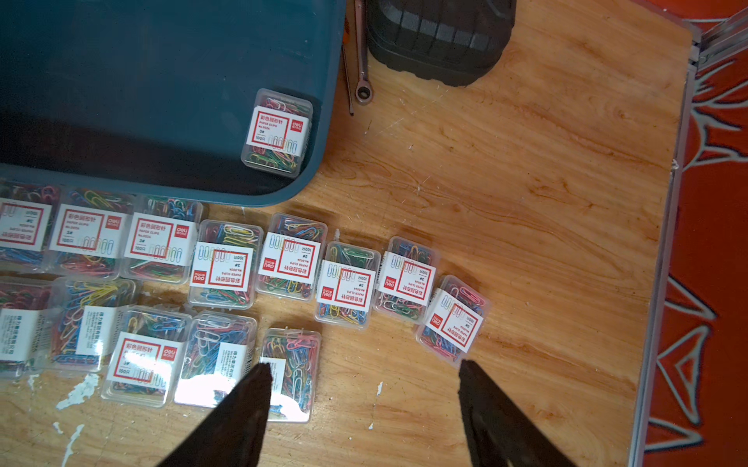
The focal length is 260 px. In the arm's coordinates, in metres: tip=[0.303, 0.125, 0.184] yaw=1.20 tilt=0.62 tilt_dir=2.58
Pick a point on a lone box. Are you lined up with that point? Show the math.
Lone box: pixel (277, 133)
Spot straight below the gripper: (345, 311)
Offset right in the image ~ -0.066 m
Offset up in the image ~ 0.149 m
Image right, in the arm's axes = (cos(yaw), sin(yaw)) = (cos(1.20), sin(1.20)) = (0.362, 0.932)
Image up, in the arm's axes = (-sin(yaw), cos(yaw)) = (-0.932, 0.362)
Move = offset right * image right + offset up * image up = -0.066 * (0.362, 0.932) + 0.149 * (-0.932, 0.362) = (-0.163, -0.008) m
Goal = tip + move = (0.303, 0.125) + (-0.163, -0.008) = (0.140, 0.117) m
Distance to move = sqrt((-0.163)**2 + (-0.008)**2) = 0.163 m
Lined up (within 0.02 m)? 0.163 >= 0.02, so no
